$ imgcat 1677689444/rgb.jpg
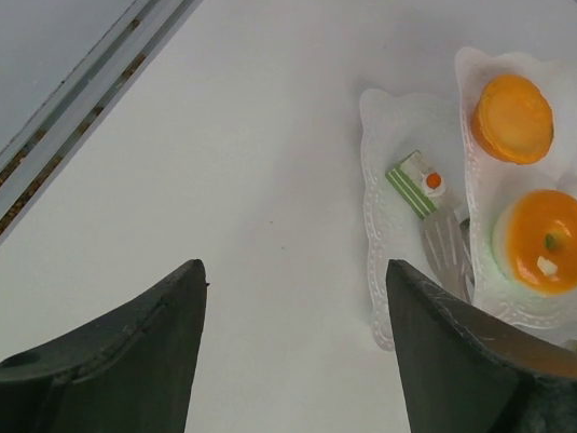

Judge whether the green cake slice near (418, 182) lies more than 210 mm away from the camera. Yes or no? Yes
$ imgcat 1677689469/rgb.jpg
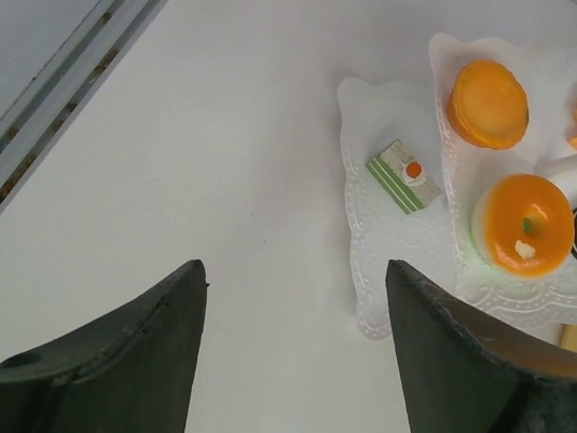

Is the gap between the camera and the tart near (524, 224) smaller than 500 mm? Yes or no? Yes
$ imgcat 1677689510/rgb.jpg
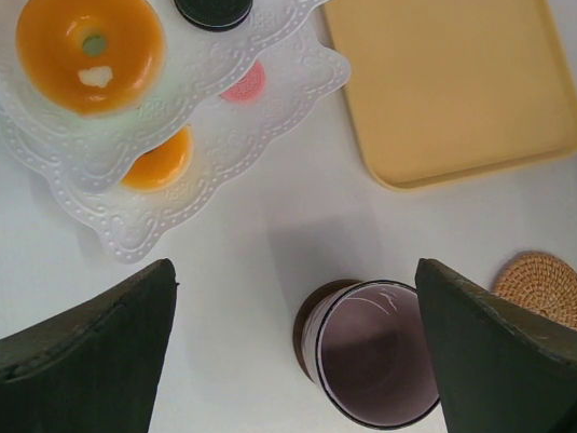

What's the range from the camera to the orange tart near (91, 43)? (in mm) 224 mm
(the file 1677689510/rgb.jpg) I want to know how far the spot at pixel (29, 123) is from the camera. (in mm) 232 mm
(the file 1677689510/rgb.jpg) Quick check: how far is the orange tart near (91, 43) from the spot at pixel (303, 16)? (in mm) 117 mm
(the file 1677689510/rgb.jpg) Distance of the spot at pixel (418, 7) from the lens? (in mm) 429 mm
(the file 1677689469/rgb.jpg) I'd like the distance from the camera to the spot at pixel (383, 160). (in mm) 423 mm
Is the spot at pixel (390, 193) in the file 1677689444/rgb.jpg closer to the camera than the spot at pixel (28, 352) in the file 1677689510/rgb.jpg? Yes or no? No
